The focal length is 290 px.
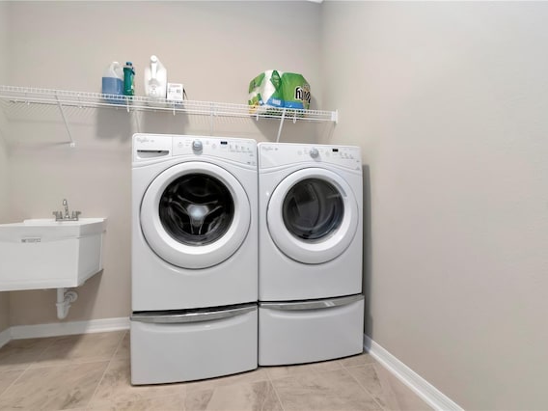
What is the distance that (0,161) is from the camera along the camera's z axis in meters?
1.61

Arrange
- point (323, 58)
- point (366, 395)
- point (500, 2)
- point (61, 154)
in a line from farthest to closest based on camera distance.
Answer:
point (323, 58) > point (61, 154) > point (366, 395) > point (500, 2)

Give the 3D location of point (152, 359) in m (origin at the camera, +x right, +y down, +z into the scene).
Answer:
(-0.51, 0.65, 1.23)

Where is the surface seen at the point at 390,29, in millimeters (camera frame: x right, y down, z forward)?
(561, -849, 1412)

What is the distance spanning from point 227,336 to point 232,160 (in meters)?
0.79

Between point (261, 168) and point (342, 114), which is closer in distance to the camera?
point (261, 168)

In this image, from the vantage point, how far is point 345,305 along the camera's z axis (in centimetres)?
147

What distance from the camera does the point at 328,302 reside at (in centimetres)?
143

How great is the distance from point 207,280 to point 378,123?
3.75 ft

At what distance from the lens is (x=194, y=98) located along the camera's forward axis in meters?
1.98

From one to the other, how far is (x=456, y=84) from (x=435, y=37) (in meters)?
0.24

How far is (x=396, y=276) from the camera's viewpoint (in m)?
1.37

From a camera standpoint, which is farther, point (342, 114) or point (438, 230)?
point (342, 114)

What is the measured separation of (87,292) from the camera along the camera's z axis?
5.91ft

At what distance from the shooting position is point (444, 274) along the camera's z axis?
1110 mm

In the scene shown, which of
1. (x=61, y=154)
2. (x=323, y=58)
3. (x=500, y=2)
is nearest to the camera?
(x=500, y=2)

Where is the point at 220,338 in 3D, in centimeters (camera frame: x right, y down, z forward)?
(-24, 59, 130)

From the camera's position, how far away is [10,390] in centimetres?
121

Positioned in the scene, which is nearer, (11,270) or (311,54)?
(11,270)

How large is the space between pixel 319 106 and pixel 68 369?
2.18m

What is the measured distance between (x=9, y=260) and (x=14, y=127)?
888mm

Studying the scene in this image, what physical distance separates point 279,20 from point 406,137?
1.44 m

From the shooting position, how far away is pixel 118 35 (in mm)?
1841
